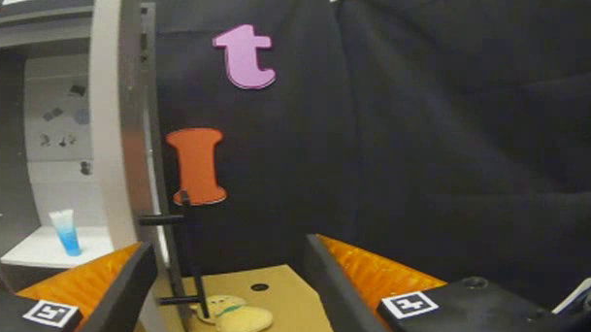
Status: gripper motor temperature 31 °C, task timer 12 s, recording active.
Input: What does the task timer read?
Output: The task timer reads 12 s.
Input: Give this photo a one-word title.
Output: Letters
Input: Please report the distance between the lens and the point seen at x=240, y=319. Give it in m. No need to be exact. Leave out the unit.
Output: 0.64
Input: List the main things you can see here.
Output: There are two letter cutouts, a black cloth backdrop, a cabinet-like unit with a dark handle, a blue and white tube, a yellow item, and two gripper fingers with orange pads.
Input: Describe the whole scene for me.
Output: A gripper with orange-padded fingers points toward a black cloth backdrop with a purple and an orange letter cutout on it. On the left is an open cabinet-like unit with a dark handle and a blue and white tube on a white shelf. A yellow item lies on a tan surface at the bottom, between the fingers.
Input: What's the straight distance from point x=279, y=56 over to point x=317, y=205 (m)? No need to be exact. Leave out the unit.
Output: 0.58
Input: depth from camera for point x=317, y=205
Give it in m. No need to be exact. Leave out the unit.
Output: 1.09
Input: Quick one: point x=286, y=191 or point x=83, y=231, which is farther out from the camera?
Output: point x=286, y=191
